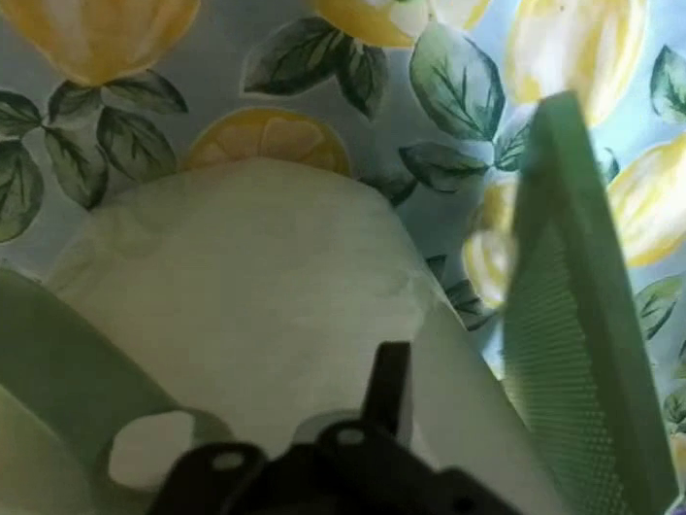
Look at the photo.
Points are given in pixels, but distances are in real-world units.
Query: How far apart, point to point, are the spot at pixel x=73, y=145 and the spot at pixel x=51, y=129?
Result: 9mm
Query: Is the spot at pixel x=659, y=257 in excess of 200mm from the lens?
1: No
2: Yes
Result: 2
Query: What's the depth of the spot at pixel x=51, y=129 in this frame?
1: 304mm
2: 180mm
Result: 1
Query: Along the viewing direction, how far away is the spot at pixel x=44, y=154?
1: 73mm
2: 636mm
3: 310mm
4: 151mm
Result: 3
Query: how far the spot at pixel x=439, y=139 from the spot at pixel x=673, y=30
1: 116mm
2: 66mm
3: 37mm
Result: 1
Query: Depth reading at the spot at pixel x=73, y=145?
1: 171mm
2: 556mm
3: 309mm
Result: 3
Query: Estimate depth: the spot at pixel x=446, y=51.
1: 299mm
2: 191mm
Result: 1
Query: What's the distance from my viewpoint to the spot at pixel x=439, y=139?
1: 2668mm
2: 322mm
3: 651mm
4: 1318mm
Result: 2
